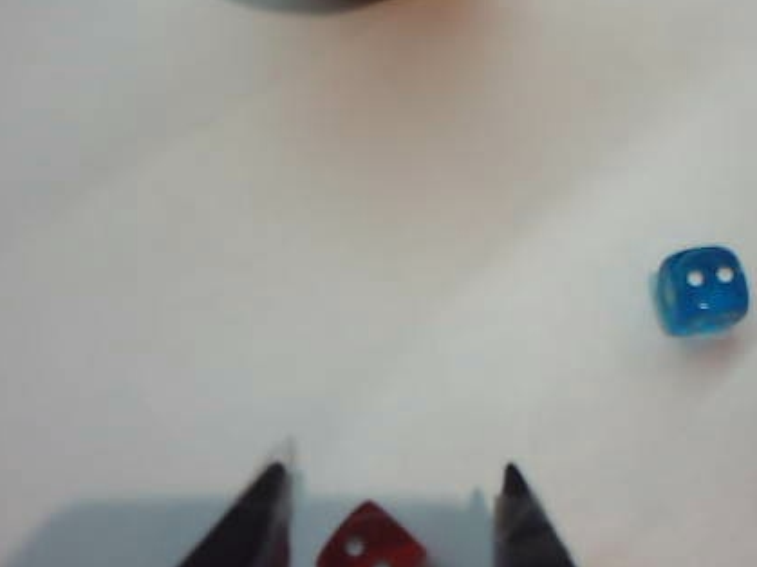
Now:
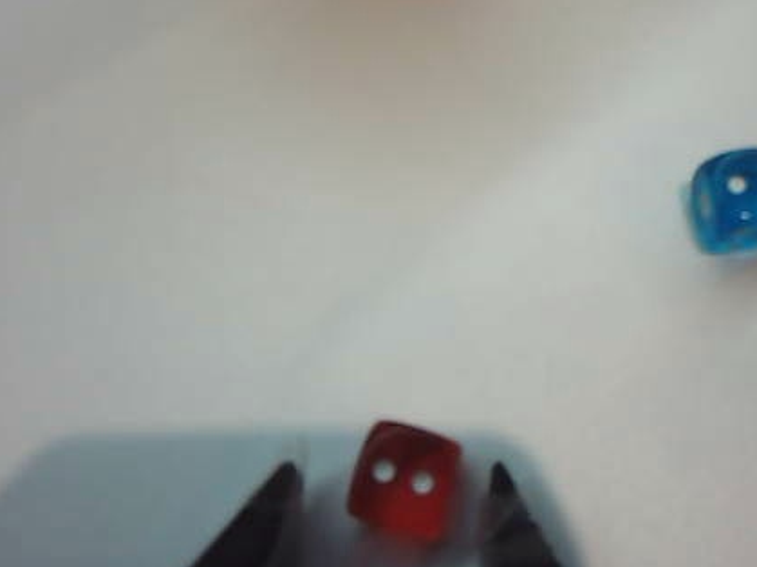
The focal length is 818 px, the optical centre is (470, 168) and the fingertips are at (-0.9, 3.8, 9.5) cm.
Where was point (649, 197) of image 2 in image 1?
[621, 284]
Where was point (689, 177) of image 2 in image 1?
[656, 268]
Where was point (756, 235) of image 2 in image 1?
[712, 321]
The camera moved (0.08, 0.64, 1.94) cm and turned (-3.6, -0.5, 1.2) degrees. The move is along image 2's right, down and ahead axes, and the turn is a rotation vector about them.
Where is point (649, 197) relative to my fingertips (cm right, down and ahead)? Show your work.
Match in image 1: (621, 284)
Lens distortion: small
Without the rotation = (621, 284) rotated by (3.6, 0.5, -1.2) degrees = (629, 229)
Disparity in y = 229 - 197 = 32 px
Pixels from centre = 229 - 168 = 61 px
Depth = (focal length · move down - pixels from centre · move ahead) / disparity = (818 · 0.64 - 61 · 1.94) / 32 = (523.52 - 118.34) / 32 = 405.18 / 32 = 12.7 cm
Right of the camera = (x - centre x) · depth / focal length = (649 - 470) · 12.7 / 818 = 2.8 cm
Down from the camera = (y - centre y) · depth / focal length = (197 - 168) · 12.7 / 818 = 0.5 cm
From the fingertips = (right, down, depth) - fingertips = (2.8, 0.5, 12.7) - (-0.9, 3.8, 9.5) = (3.7, -3.3, 3.2) cm
Would closing now pinch that exact spot? no
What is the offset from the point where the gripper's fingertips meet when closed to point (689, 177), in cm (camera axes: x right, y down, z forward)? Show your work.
Match in image 1: (656, 268)
Lens distortion: small
Without the rotation = (656, 268) rotated by (3.6, 0.5, -1.2) degrees = (664, 212)
Disparity in y = 212 - 177 = 35 px
Pixels from centre = 212 - 168 = 44 px
Depth = (focal length · move down - pixels from centre · move ahead) / disparity = (818 · 0.64 - 44 · 1.94) / 35 = (523.52 - 85.36) / 35 = 438.16 / 35 = 12.5 cm
Right of the camera = (x - centre x) · depth / focal length = (689 - 470) · 12.5 / 818 = 3.3 cm
Down from the camera = (y - centre y) · depth / focal length = (177 - 168) · 12.5 / 818 = 0.1 cm
From the fingertips = (right, down, depth) - fingertips = (3.3, 0.1, 12.5) - (-0.9, 3.8, 9.5) = (4.2, -3.7, 3.0) cm
Would closing now pinch that exact spot? no
